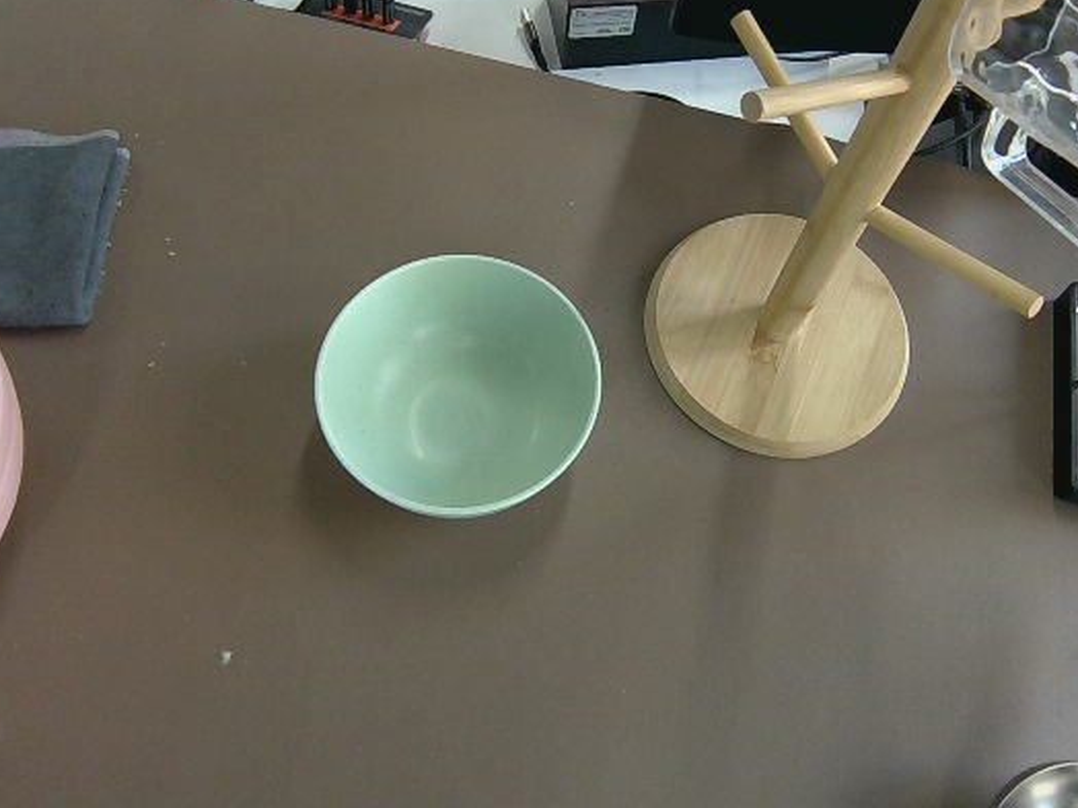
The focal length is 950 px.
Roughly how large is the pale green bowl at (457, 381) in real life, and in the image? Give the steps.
Real span ≈ 13.3 cm
Opposite edges: (315, 385), (599, 385)
Span in the image = 599 - 315 = 284 px
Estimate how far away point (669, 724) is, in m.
0.442
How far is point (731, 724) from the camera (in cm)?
44.5
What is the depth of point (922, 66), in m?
0.337
